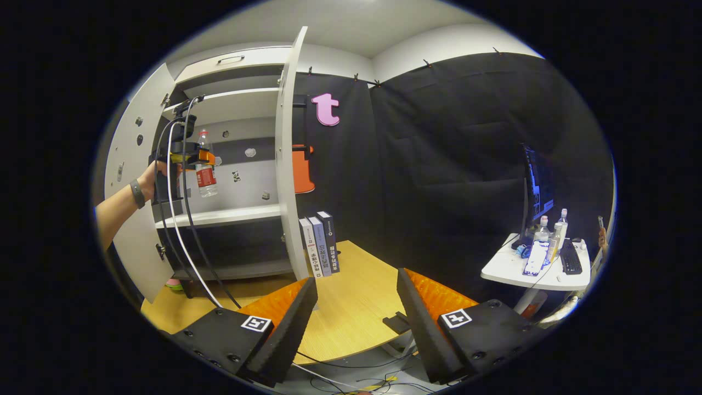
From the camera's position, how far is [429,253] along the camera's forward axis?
1090mm

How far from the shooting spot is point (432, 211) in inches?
40.98

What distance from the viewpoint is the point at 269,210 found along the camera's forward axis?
0.499m

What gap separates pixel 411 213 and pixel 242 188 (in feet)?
3.384

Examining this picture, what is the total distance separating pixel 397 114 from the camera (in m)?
1.117

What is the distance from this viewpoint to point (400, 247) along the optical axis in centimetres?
124.5

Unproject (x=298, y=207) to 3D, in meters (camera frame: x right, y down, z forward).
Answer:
(-0.309, 0.036, 0.975)

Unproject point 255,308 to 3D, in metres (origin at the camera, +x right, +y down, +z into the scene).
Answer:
(-0.062, 0.078, 0.080)

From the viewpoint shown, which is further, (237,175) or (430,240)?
(430,240)

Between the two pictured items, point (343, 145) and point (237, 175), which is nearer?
point (237, 175)

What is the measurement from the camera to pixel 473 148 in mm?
766

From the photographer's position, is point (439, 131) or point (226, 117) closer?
point (226, 117)

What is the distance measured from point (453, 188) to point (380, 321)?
0.880 meters

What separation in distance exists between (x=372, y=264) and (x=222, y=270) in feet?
2.232

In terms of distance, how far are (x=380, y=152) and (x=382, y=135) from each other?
0.510 ft

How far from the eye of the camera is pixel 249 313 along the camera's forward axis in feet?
0.239

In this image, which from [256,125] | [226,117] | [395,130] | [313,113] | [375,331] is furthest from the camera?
[395,130]

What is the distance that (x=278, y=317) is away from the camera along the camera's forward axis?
75 millimetres

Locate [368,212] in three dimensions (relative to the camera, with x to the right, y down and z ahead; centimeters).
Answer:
(11.7, 8.3, 122.2)

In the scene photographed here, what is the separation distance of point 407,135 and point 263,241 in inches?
45.44

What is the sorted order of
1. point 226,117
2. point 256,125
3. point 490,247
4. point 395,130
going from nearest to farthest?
point 226,117
point 256,125
point 490,247
point 395,130

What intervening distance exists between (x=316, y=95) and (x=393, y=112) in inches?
22.82

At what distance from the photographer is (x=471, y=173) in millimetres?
812
